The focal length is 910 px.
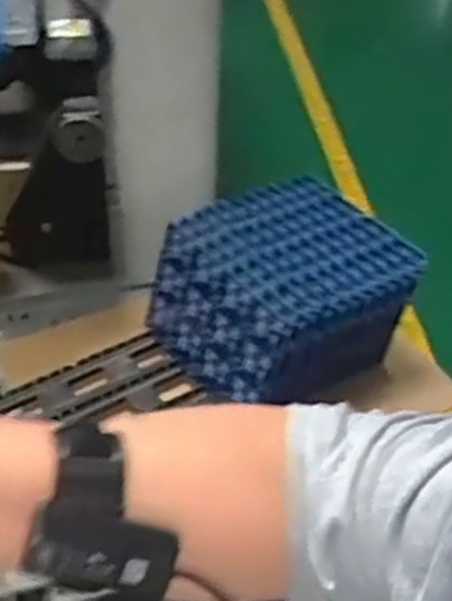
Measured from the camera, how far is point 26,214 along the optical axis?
95.8 centimetres

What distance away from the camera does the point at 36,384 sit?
0.941 m

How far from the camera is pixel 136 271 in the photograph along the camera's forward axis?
125.0 cm

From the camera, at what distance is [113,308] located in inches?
41.19

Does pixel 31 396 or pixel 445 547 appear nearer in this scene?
pixel 445 547

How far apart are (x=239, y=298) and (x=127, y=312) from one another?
204mm

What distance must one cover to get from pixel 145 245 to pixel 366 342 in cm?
41.1

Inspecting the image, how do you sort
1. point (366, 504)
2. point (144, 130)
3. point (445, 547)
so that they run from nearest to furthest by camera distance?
1. point (445, 547)
2. point (366, 504)
3. point (144, 130)

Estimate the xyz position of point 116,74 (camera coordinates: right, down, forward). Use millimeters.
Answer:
(-136, -278, 1140)

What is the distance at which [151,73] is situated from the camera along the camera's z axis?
3.795 ft

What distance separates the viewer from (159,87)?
1.171 metres

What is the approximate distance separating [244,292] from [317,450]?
41.4cm

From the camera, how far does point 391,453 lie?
0.437m

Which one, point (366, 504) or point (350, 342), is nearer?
point (366, 504)

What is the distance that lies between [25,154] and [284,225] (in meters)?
0.274

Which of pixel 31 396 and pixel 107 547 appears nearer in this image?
pixel 107 547

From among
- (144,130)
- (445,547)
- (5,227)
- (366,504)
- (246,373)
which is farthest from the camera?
(144,130)

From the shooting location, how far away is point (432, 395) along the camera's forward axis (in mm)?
982

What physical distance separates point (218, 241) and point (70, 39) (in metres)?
0.247

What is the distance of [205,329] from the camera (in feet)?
3.032

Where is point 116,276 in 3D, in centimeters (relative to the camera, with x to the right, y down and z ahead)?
(-15.0, -3.2, 124.4)

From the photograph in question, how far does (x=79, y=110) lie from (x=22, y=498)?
562mm

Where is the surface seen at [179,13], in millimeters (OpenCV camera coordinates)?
(-55, -340, 1103)
